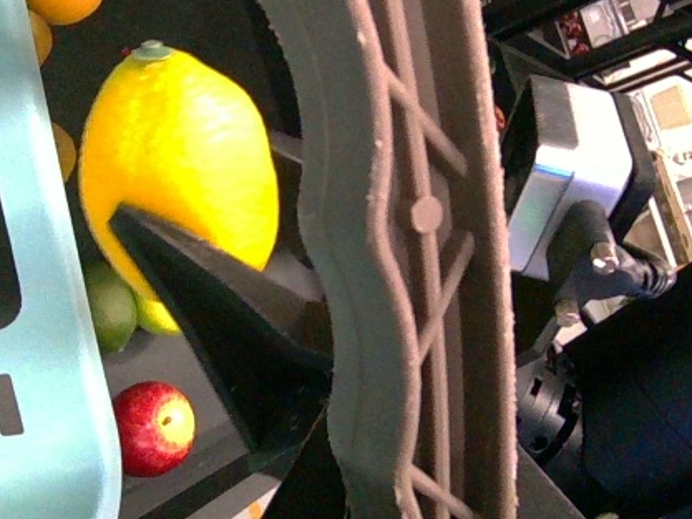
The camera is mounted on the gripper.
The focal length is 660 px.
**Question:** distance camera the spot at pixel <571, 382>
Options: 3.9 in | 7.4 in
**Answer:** 7.4 in

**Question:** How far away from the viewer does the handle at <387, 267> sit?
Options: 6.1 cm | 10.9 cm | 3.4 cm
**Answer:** 6.1 cm

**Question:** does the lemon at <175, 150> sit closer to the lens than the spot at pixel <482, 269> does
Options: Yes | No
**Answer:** No

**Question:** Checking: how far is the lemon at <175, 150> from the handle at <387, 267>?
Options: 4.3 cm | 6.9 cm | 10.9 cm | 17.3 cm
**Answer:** 10.9 cm

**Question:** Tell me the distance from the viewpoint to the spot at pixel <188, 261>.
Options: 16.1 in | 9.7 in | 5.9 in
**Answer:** 5.9 in

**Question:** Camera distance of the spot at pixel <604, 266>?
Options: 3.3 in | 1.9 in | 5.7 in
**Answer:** 5.7 in

